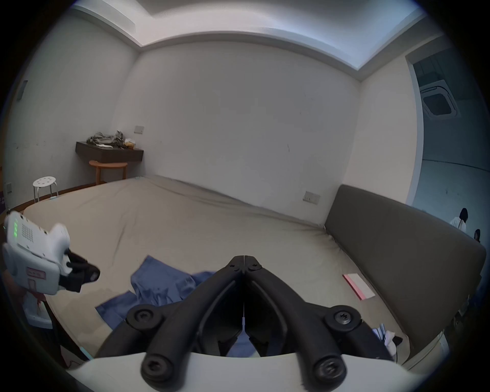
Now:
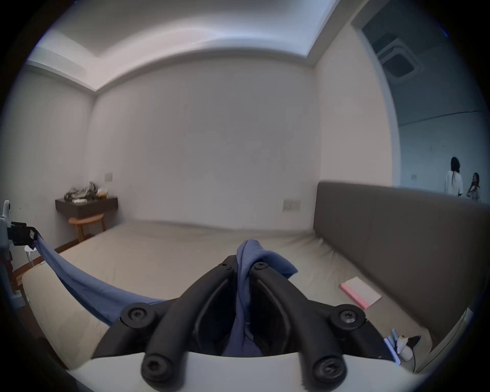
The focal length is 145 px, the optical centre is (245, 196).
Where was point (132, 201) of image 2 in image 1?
[158, 157]
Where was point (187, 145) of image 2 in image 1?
[228, 116]
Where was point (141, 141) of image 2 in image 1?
[181, 102]
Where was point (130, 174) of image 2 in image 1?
[162, 131]
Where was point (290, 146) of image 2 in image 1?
[323, 143]
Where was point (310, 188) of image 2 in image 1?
[332, 188]
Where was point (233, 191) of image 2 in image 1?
[262, 170]
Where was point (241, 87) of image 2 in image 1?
[291, 77]
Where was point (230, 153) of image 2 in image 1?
[268, 134]
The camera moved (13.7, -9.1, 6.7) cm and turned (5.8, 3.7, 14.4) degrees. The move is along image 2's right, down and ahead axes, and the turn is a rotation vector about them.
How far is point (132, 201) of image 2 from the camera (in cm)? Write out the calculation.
Same point in image 1: (158, 157)
Lens distortion: too large to triangulate
Estimated depth ≈ 134.2 cm
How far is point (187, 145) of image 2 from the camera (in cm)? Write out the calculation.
Same point in image 1: (228, 116)
Lens distortion: too large to triangulate
Estimated depth ≈ 128.2 cm
